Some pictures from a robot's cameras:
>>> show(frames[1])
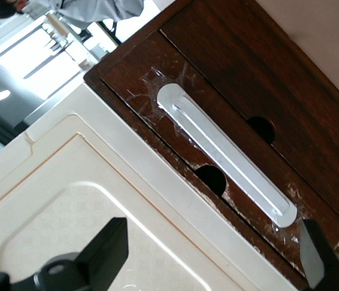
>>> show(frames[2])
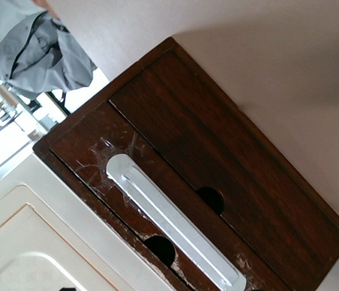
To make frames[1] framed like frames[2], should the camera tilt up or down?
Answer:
Up
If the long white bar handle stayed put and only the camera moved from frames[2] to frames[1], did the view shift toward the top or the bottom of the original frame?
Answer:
The bottom
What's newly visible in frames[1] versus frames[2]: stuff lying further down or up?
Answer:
Down
